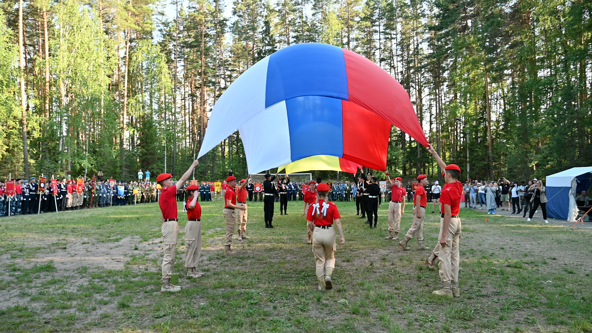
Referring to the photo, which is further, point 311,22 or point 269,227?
point 311,22

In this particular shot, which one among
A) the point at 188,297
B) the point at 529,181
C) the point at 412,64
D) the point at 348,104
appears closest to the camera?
the point at 188,297

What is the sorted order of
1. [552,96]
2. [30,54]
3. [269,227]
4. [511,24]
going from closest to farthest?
[269,227] → [552,96] → [511,24] → [30,54]

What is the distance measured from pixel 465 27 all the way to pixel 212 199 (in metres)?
26.6

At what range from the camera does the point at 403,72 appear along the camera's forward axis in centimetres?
4004

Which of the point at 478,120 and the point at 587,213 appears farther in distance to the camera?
the point at 478,120

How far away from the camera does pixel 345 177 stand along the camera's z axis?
3991 centimetres

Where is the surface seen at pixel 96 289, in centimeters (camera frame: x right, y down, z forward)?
(-315, 195, 570)

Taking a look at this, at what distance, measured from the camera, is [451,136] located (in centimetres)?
4473

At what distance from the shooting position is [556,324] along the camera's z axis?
4313 millimetres

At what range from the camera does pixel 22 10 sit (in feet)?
78.8

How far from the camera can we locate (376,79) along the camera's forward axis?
7.10 m

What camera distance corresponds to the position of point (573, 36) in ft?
70.5

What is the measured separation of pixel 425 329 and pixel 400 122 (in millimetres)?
3610

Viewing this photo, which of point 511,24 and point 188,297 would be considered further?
point 511,24

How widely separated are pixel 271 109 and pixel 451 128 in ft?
130

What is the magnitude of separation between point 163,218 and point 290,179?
27233 millimetres

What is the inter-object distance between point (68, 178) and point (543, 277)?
27111mm

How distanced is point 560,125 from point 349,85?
1941cm

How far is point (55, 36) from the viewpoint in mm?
27208

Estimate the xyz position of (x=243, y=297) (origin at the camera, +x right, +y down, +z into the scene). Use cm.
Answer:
(-78, 194, 532)

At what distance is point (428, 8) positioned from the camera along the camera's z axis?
37823 millimetres

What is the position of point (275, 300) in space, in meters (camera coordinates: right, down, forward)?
(-0.30, 1.95, 5.24)
